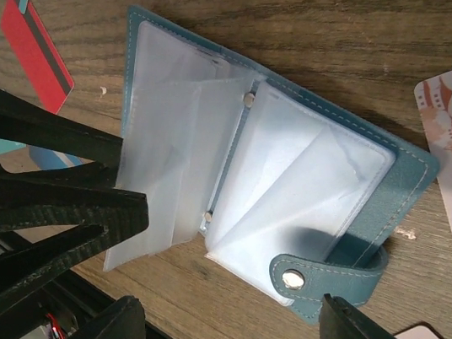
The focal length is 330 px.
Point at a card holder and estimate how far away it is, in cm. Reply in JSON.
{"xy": [294, 188], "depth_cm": 13.9}
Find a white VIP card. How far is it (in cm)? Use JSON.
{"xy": [420, 338], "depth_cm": 14.2}
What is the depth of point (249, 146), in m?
0.144
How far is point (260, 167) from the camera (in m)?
0.144
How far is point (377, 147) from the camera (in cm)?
11.6
